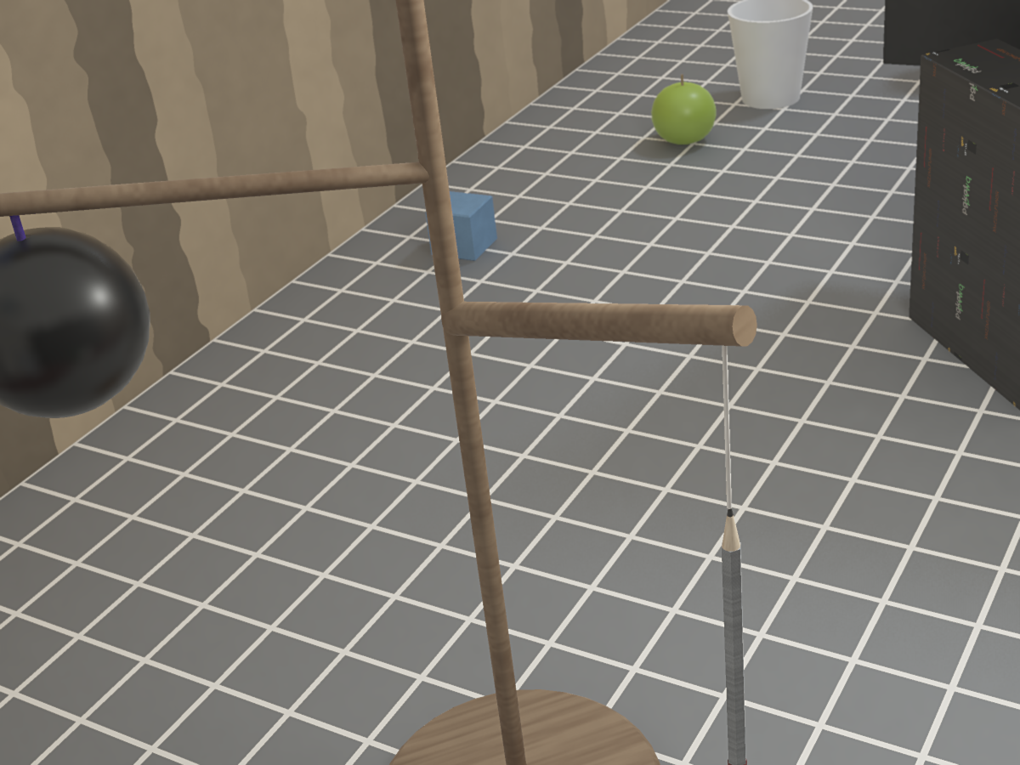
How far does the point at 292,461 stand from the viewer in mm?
983

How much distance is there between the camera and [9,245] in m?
0.491

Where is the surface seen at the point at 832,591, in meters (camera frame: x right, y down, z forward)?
(0.180, 0.117, 0.816)

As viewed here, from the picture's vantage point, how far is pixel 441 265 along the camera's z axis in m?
0.548

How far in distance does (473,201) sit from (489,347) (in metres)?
0.177

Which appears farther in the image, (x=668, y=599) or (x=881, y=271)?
(x=881, y=271)

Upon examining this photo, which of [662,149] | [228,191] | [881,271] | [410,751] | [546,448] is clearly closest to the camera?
[228,191]

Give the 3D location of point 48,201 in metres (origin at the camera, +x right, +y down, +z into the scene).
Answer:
(-0.154, -0.060, 0.486)

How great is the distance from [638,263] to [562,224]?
0.344 ft

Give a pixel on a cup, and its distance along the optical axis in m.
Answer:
[770,49], 1.391 m

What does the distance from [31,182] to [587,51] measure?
2.603ft

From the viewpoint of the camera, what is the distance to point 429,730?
0.736 m

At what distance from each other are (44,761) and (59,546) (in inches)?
7.56

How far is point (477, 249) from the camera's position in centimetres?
121.1

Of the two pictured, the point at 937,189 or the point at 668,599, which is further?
the point at 937,189

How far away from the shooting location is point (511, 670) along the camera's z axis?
656mm

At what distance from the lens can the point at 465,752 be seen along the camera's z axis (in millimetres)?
720

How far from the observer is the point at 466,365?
0.571 metres
